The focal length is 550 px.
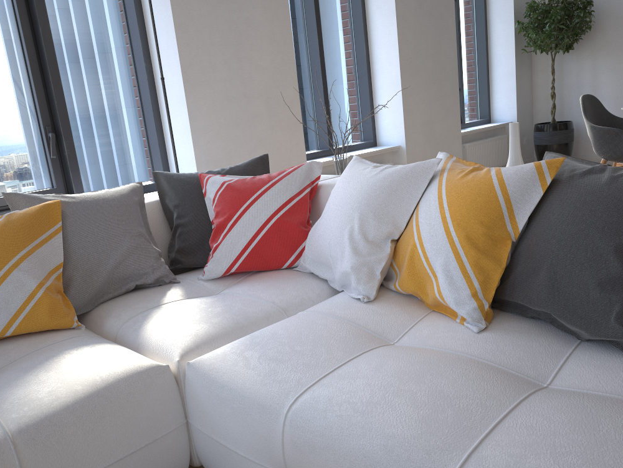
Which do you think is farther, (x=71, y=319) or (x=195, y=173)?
(x=195, y=173)

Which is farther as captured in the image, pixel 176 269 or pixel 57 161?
pixel 57 161

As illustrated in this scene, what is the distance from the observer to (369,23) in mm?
5160

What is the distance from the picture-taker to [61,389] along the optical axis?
4.53 ft

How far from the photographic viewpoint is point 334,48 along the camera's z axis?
16.7ft

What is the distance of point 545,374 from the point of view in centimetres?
123

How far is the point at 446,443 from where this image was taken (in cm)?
100

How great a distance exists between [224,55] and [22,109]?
4.24 feet

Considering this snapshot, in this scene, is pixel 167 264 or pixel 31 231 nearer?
pixel 31 231

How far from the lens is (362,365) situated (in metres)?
1.32

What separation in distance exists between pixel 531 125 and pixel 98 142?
17.8 feet

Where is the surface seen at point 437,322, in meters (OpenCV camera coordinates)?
(0.35, 0.24, 1.52)

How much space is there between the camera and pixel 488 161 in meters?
6.40

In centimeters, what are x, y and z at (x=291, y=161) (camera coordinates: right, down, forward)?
(-15, -55, 420)

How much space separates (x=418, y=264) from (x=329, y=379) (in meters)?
0.50

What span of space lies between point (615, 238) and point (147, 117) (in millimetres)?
3244

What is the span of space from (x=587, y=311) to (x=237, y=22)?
10.4 ft

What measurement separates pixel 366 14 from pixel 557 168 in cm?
416

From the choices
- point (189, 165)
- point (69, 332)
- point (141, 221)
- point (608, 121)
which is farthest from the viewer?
point (608, 121)

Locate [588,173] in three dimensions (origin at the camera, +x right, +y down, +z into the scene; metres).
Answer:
(0.70, -0.15, 1.40)

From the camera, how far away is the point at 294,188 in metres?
2.23

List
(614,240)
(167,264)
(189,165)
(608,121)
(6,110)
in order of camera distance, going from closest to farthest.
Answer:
1. (614,240)
2. (167,264)
3. (6,110)
4. (189,165)
5. (608,121)

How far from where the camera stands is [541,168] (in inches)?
57.7
